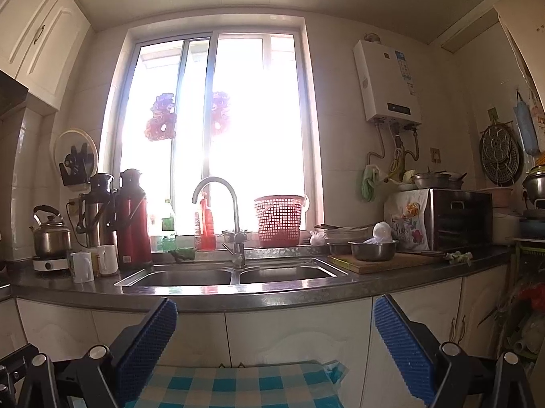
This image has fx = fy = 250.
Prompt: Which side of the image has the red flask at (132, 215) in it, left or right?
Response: Left

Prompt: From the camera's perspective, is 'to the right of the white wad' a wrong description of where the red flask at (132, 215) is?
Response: Yes

